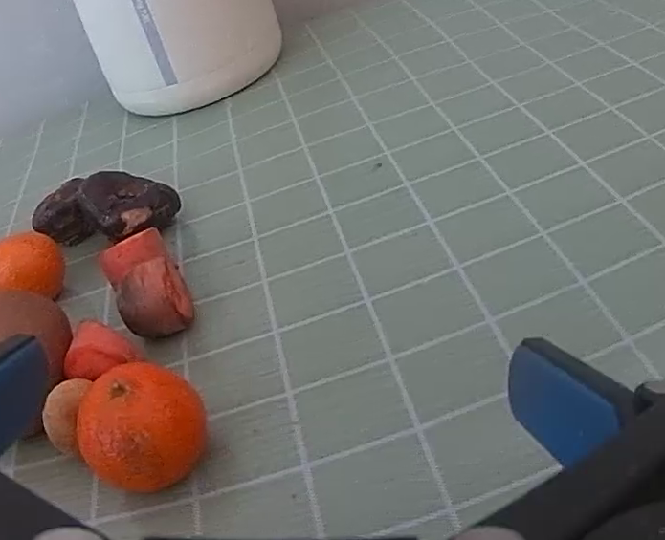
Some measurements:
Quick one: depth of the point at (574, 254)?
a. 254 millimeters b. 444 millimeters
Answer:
a.
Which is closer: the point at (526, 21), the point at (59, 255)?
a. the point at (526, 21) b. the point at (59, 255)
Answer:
b.
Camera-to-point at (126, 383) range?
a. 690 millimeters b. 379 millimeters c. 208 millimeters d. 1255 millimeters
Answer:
c.
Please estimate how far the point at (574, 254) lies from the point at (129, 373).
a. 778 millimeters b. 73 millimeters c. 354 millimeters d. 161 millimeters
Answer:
d.
